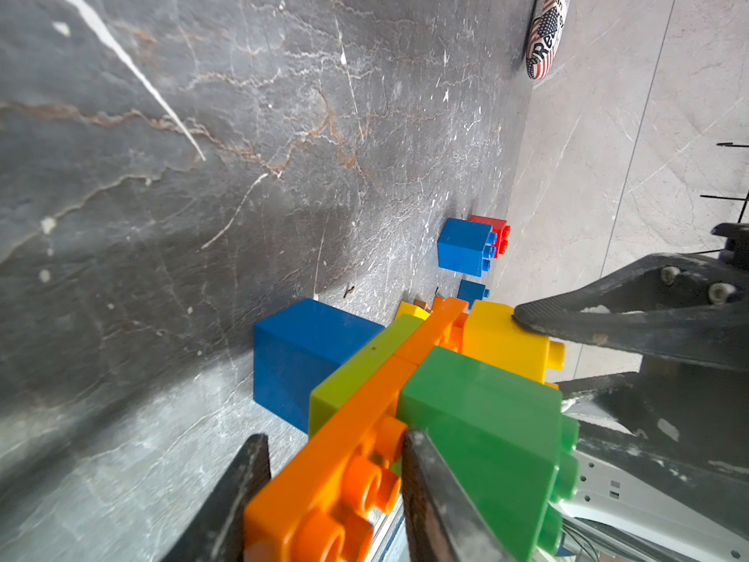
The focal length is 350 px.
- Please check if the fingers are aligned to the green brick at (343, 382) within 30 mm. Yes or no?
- yes
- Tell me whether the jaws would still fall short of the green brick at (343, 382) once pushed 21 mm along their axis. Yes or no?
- no
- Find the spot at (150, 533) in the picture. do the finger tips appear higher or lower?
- higher
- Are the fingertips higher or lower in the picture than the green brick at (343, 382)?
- lower
